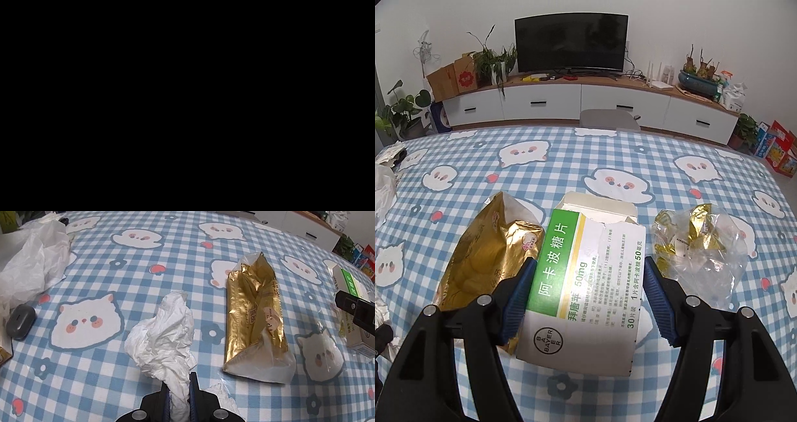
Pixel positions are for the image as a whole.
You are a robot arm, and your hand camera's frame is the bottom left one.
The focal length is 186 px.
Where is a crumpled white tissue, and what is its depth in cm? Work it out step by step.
Pixel: (164, 337)
Edge pixels: (135, 362), (195, 358)
Size in pixels = sqrt((195 - 135)^2 + (362 - 358)^2) = 60 px
Physical size ≈ 3.9 cm
Depth = focal length * physical size / size in pixels = 186 * 3.9 / 60 = 12.1 cm
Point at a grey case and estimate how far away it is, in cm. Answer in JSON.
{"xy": [21, 321], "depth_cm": 18.9}
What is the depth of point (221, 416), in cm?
7.7
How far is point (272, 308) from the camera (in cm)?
15.1
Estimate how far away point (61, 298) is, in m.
0.236
